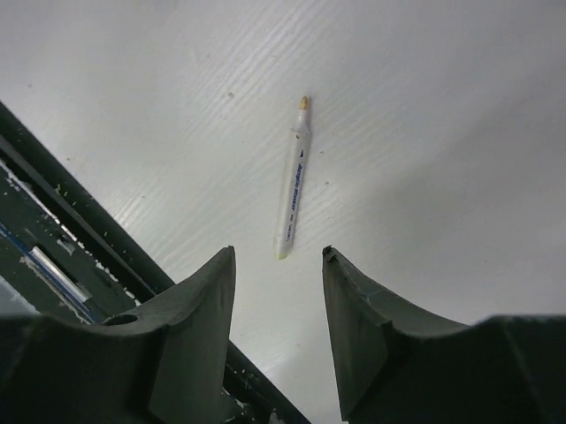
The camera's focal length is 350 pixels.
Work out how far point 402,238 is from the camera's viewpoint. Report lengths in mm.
228
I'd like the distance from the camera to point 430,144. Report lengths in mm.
203
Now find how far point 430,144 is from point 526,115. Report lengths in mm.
50
